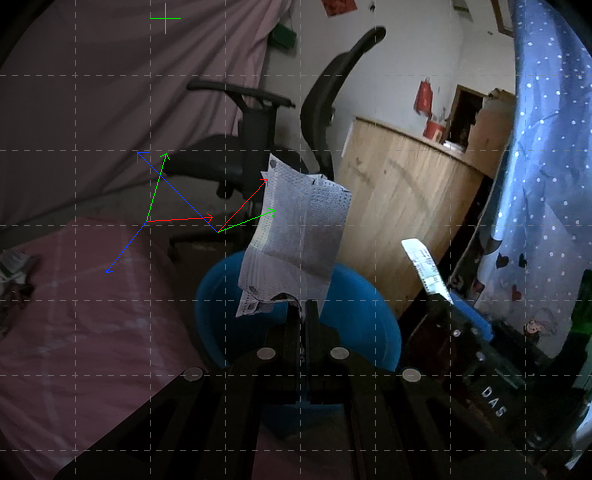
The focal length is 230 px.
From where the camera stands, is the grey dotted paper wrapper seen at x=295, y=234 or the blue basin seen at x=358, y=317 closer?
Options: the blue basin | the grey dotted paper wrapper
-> the grey dotted paper wrapper
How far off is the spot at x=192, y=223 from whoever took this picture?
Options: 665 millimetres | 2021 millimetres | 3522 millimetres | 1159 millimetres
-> 1159 millimetres
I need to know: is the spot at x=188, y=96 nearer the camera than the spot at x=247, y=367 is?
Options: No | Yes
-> No
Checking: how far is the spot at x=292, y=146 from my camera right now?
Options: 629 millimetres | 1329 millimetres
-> 1329 millimetres
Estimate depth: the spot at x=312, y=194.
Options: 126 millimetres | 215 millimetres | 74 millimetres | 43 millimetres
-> 126 millimetres
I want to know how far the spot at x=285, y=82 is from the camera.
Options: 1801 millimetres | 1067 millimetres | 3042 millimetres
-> 1067 millimetres
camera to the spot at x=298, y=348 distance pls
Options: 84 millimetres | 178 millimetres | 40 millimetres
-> 84 millimetres
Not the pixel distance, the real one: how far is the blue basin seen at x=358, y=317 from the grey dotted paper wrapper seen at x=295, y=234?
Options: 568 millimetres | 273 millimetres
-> 273 millimetres
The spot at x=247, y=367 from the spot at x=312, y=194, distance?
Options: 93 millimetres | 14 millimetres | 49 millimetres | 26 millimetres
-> 93 millimetres
